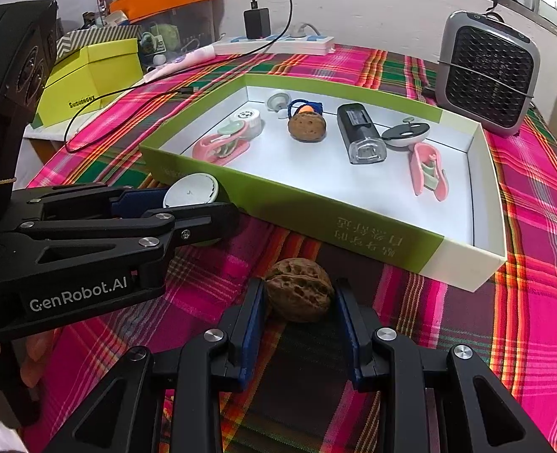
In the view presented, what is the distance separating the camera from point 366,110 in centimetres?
20.4

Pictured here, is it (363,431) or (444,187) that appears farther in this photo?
(444,187)

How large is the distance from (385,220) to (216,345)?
0.09m

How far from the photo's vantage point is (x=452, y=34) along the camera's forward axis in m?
0.17

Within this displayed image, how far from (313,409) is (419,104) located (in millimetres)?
231

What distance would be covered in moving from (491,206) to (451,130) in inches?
3.92

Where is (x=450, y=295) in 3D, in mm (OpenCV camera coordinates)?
(93, 39, 116)

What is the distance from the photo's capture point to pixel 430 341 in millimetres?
104

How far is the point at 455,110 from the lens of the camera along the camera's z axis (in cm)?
22.0

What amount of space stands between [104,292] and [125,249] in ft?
0.05

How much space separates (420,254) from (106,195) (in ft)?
0.57

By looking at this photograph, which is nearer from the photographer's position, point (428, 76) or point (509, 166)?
point (509, 166)

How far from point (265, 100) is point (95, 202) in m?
0.20

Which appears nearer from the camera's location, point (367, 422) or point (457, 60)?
point (367, 422)

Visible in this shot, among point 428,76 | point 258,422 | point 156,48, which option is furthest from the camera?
point 156,48

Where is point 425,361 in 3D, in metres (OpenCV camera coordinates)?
(0.045, 0.043, 0.064)

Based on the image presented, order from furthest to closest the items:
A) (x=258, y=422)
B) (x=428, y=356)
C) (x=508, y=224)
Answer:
1. (x=508, y=224)
2. (x=258, y=422)
3. (x=428, y=356)

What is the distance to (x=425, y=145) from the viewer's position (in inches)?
6.57

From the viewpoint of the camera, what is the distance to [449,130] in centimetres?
18.2

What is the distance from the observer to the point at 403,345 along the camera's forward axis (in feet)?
0.23

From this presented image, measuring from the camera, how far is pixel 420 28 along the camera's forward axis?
14.91 inches

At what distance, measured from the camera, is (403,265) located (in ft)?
0.41

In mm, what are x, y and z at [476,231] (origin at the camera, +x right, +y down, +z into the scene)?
(126, 4, 131)
